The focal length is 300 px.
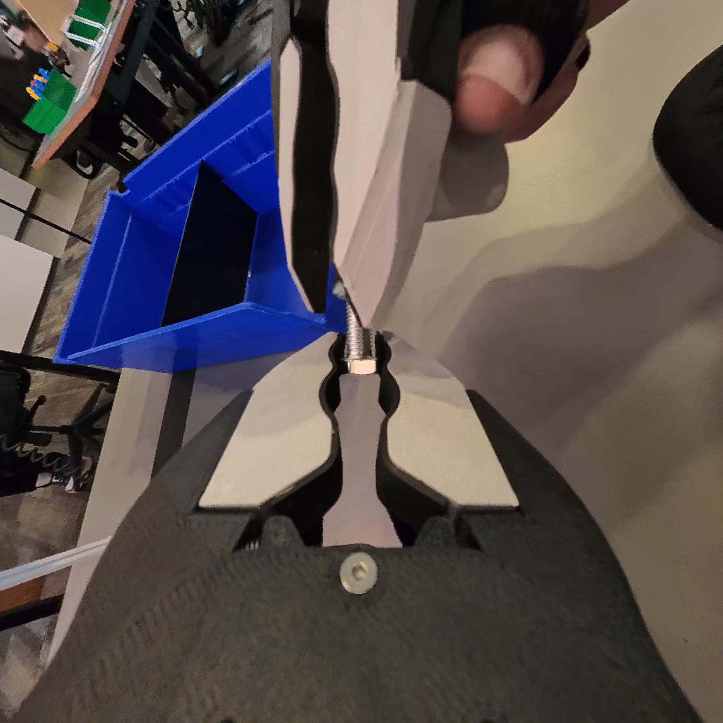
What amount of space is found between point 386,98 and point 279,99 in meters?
0.078

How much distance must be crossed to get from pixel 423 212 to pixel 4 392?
2.209 m

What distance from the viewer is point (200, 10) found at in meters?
2.749

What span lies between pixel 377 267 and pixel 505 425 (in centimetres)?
5.4

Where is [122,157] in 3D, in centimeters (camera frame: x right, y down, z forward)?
(-144.3, -122.9, 182.9)

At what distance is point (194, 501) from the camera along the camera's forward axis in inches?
2.48

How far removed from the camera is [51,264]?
140.53 inches

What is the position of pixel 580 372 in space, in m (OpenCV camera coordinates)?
(0.121, 0.006, 0.168)

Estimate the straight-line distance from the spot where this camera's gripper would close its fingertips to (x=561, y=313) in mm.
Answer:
126

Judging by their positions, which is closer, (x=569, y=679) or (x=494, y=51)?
(x=569, y=679)

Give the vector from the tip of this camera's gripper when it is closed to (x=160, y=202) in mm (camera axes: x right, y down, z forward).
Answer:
(-239, -178, 218)

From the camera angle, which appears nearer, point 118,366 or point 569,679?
point 569,679

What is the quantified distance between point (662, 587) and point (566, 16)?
0.675 ft

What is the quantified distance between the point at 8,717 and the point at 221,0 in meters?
5.175

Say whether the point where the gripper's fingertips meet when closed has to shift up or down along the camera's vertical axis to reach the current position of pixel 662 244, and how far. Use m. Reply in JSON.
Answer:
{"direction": "up", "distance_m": 0.053}

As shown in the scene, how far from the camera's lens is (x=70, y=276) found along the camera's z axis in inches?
128.04

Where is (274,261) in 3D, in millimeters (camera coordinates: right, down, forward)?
(-94, -108, 329)

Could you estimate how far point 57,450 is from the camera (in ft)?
7.105

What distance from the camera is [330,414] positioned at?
0.086 m

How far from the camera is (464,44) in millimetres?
70

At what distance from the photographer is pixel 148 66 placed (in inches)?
102.33

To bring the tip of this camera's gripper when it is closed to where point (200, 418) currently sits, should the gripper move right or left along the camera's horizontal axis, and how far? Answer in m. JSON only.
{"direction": "left", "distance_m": 0.173}

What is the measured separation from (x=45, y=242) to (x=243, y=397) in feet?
18.049

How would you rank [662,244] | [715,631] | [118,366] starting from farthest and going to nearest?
[118,366], [662,244], [715,631]

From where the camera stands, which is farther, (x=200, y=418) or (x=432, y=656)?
(x=200, y=418)

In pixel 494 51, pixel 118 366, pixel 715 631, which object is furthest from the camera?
pixel 118 366

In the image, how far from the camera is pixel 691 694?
0.396 ft
